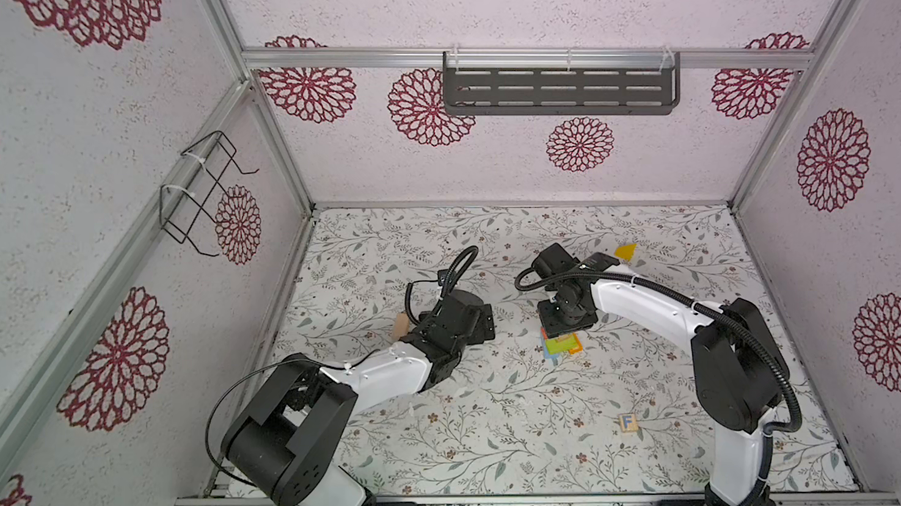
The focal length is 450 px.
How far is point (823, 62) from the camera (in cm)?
94.1
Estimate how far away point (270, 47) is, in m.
0.942
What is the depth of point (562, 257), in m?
0.761
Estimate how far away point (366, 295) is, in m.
1.054
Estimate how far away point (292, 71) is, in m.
0.983
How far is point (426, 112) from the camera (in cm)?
107.0
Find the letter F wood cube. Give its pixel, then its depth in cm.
(628, 423), 85.7 cm
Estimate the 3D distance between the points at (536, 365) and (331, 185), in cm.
73.5
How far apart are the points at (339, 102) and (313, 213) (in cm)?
35.3
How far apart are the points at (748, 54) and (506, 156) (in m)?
0.579
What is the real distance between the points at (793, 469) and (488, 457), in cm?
54.9
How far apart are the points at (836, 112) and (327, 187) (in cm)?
120.3
